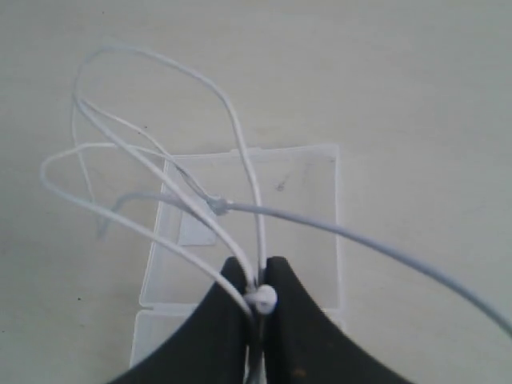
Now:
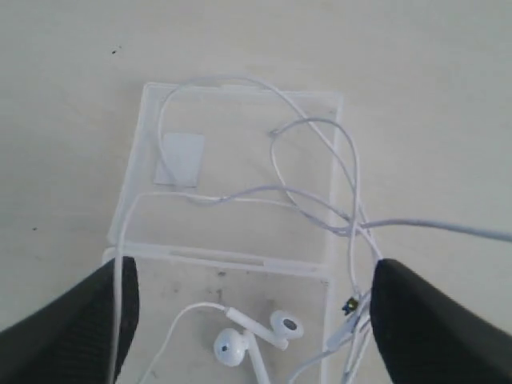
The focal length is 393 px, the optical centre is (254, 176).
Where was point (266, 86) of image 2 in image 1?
[269, 145]
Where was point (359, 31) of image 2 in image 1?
[349, 85]
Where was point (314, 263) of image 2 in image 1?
[330, 307]
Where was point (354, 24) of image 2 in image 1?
[343, 79]
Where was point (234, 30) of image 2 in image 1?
[238, 100]
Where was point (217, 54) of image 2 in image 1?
[225, 123]
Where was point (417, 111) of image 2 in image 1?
[412, 150]
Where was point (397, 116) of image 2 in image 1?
[393, 157]
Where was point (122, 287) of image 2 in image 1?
on the gripper
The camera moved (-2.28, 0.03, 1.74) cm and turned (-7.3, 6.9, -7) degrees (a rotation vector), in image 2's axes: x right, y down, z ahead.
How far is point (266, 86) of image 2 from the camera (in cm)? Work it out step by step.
Match in image 1: (269, 145)
Lens distortion: small
With the camera's turn undone = (269, 145) rotated by (7.3, -6.9, 7) degrees = (228, 93)
Parallax in x = 228 - 266 = -38 px
Pixels from centre = 228 - 254 = -26 px
Depth = (focal length * move right - pixels from centre * move ahead) / parallax = (393 * (-2.28) - (-26) * 1.74) / (-38) = (-896.04 - (-45.24)) / (-38) = -850.8 / (-38) = 22.4 cm
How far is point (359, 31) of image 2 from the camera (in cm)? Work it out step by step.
Match in image 1: (349, 85)
Lens distortion: small
With the camera's turn undone = (349, 85) rotated by (7.3, -6.9, 7) degrees = (316, 43)
Parallax in x = 316 - 359 = -43 px
Pixels from centre = 316 - 254 = 62 px
Depth = (focal length * move right - pixels from centre * move ahead) / parallax = (393 * (-2.28) - 62 * 1.74) / (-43) = (-896.04 - 107.88) / (-43) = -1003.92 / (-43) = 23.3 cm
